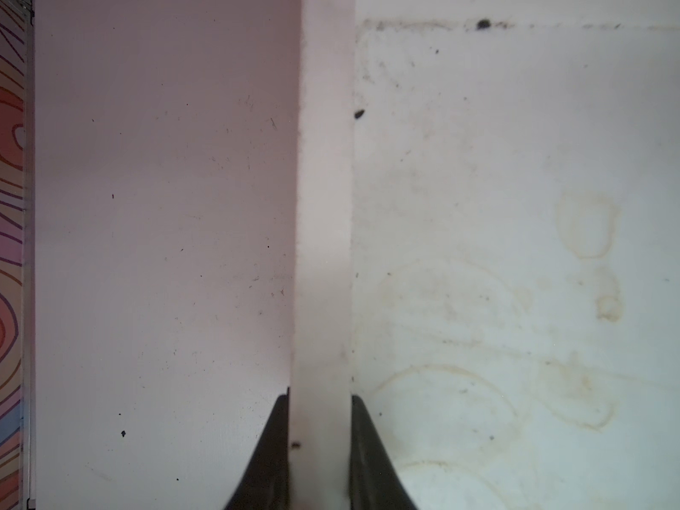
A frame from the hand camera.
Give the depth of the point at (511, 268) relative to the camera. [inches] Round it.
~4 in
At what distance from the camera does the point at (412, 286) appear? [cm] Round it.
~11 cm
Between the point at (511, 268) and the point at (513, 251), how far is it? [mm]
~6 mm
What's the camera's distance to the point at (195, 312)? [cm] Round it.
~33 cm
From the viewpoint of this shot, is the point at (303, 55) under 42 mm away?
No
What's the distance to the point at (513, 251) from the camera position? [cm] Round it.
~11 cm
